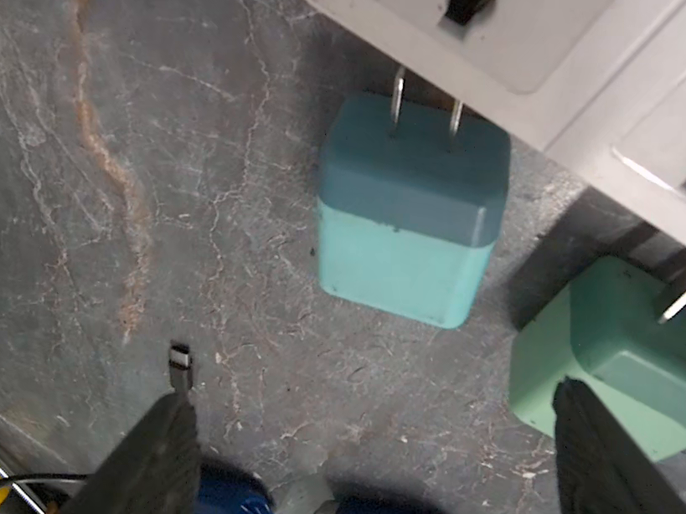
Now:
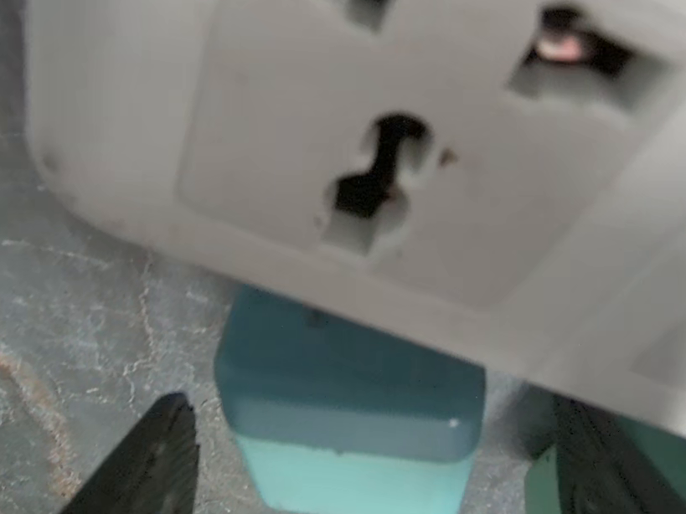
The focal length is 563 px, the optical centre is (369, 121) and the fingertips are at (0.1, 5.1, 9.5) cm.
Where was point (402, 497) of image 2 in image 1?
[432, 283]
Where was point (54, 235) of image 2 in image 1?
[201, 66]
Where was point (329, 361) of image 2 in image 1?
[401, 158]
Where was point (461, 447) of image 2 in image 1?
[486, 234]
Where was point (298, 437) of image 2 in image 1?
[369, 211]
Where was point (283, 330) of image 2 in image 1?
[372, 135]
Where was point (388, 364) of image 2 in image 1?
[441, 166]
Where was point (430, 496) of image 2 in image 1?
[454, 284]
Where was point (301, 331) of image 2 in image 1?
[384, 139]
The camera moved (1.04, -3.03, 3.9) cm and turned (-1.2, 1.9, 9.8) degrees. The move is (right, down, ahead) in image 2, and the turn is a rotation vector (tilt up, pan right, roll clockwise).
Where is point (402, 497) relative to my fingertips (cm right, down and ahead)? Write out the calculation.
In image 1: (432, 283)
Lens distortion: small
With the camera's turn undone = (432, 283) rotated by (1.2, -1.9, -9.8) degrees = (438, 258)
Parallax in y = 258 - 497 = -239 px
Pixels from centre = 258 - 121 = 137 px
Depth = (focal length · move down - pixels from centre · move ahead) / parallax = (563 · (-3.03) - 137 · 3.9) / (-239) = (-1705.89 - 534.3) / (-239) = -2240.19 / (-239) = 9.4 cm
Right of the camera ≈ 0.6 cm
Down from the camera ≈ 5.9 cm
Offset = (right, down, depth) - fingertips = (0.6, 5.9, 9.4) - (0.1, 5.1, 9.5) = (0.5, 0.8, -0.1) cm
Would the fingertips close on that exact spot? yes
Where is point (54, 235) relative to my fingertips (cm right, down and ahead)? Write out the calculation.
In image 1: (201, 66)
Lens distortion: small
With the camera's turn undone = (201, 66) rotated by (1.2, -1.9, -9.8) degrees = (172, 85)
Parallax in y = 85 - 235 = -150 px
Pixels from centre = 85 - 121 = -36 px
Depth = (focal length · move down - pixels from centre · move ahead) / parallax = (563 · (-3.03) - (-36) · 3.9) / (-150) = (-1705.89 - (-140.4)) / (-150) = -1565.49 / (-150) = 10.4 cm
Right of the camera = (x - centre x) · depth / focal length = (54 - 369) · 10.4 / 563 = -5.8 cm
Down from the camera = (y - centre y) · depth / focal length = (235 - 121) · 10.4 / 563 = 2.1 cm
Offset = (right, down, depth) - fingertips = (-5.8, 2.1, 10.4) - (0.1, 5.1, 9.5) = (-5.9, -3.0, 0.9) cm
Would the fingertips close on that exact spot? no
